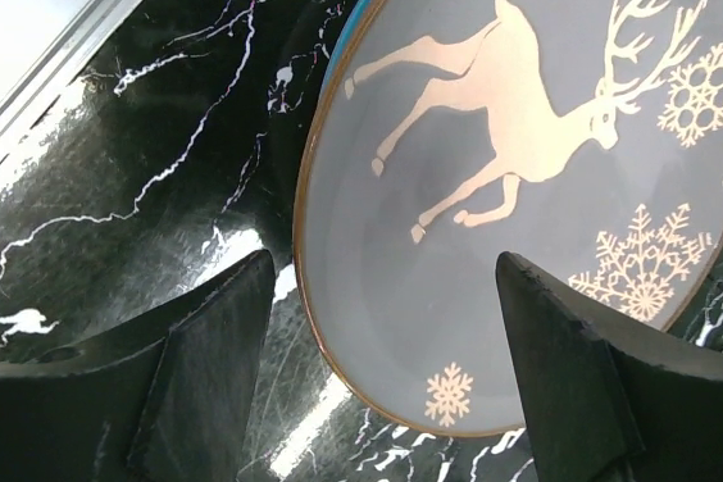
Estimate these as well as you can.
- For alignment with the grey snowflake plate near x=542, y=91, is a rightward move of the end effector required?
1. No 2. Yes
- 2
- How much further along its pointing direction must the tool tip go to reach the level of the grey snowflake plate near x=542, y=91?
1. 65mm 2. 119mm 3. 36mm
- 1
